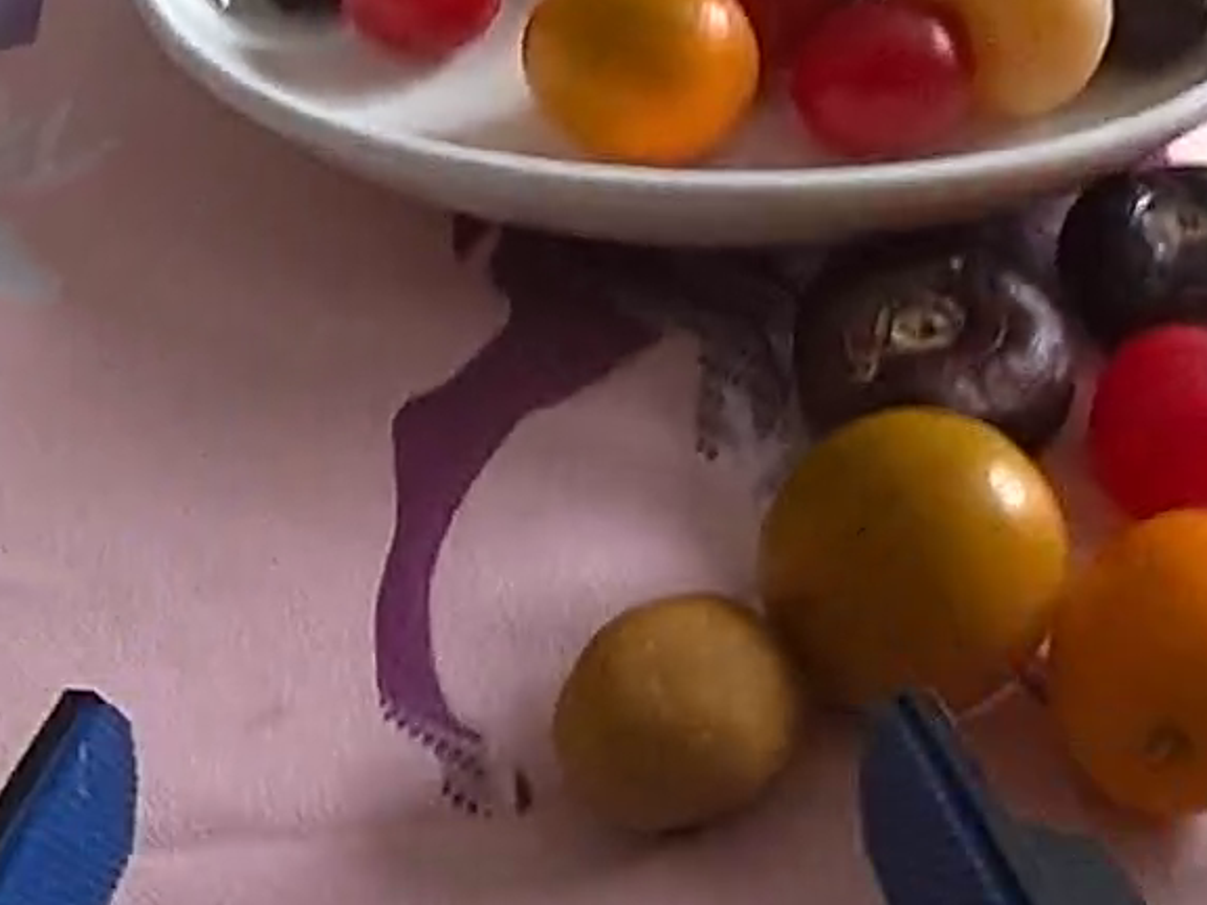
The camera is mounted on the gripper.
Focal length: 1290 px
**Question:** Copying the photo's arrangement of the red tomato at (1195, 424) and the small tan round fruit at (682, 709) onto a shelf, which side would the red tomato at (1195, 424) occupy, left or right?
**Answer:** Right.

**Question:** Suppose the red tomato at (1195, 424) moved straight down the image without any sideways drift. Would it end up in the right half of the frame?
**Answer:** Yes.

